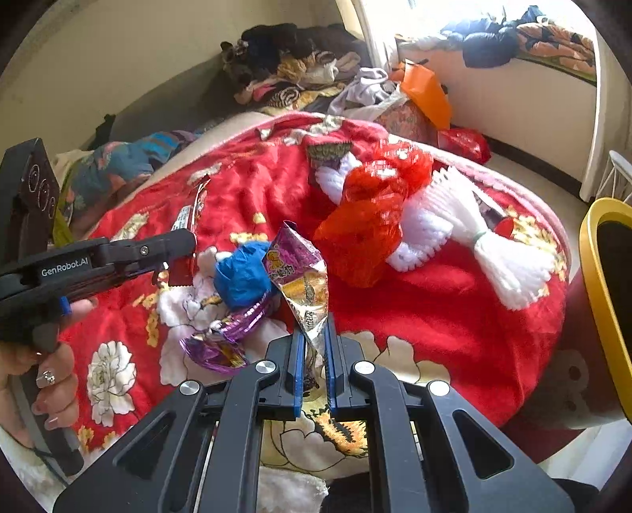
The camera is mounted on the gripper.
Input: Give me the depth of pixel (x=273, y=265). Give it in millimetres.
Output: 120
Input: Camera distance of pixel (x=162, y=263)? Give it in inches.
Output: 5.1
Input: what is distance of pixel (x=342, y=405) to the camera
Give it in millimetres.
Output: 65
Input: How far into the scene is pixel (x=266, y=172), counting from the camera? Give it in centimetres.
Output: 37.8
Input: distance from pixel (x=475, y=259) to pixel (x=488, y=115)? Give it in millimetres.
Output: 1480
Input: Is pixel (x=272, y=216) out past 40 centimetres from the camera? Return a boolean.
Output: False
